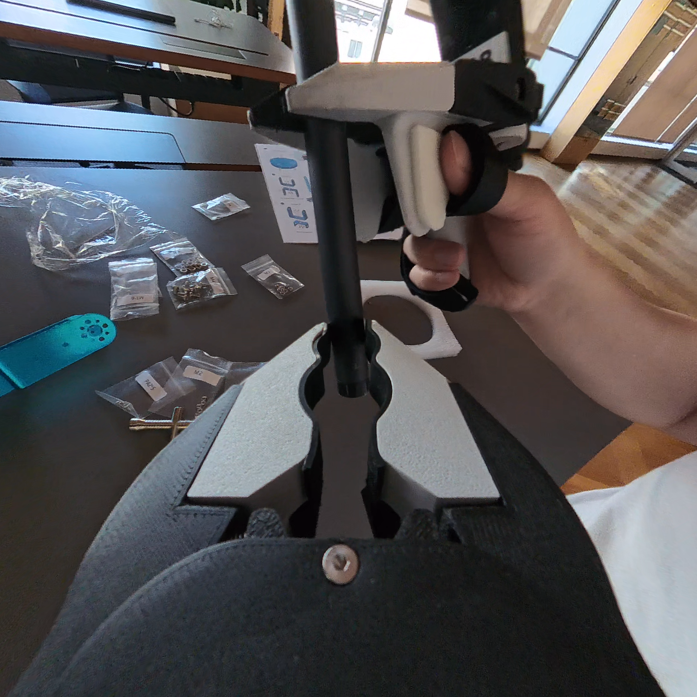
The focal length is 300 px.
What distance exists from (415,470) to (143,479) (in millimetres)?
61

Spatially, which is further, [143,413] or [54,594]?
[143,413]

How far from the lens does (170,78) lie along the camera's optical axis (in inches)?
41.23

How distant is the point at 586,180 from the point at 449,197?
6452mm

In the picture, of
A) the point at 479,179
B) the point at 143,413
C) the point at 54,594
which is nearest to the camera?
the point at 479,179

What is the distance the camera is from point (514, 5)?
162mm

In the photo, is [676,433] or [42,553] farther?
[676,433]

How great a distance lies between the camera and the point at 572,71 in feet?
15.178

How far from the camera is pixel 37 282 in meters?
0.281

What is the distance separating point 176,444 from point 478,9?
25.0 centimetres

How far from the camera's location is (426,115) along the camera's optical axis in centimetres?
11.5

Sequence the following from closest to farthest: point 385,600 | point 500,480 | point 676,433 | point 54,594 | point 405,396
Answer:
point 385,600
point 500,480
point 405,396
point 54,594
point 676,433

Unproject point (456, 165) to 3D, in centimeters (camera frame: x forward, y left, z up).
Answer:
(12.9, -4.6, 7.7)

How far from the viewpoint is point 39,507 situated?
0.620 feet

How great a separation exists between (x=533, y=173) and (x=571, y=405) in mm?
5515

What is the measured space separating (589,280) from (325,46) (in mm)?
203

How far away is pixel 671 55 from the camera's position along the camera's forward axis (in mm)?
4371

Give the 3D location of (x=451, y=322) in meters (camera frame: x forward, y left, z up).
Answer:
(0.393, -0.135, 0.033)

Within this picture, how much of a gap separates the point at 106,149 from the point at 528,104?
54.0 cm

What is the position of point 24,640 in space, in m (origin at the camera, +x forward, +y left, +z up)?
(0.156, 0.167, -0.152)

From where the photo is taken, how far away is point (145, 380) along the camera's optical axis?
250 mm

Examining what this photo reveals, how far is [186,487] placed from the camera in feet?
0.217

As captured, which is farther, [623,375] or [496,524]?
[623,375]
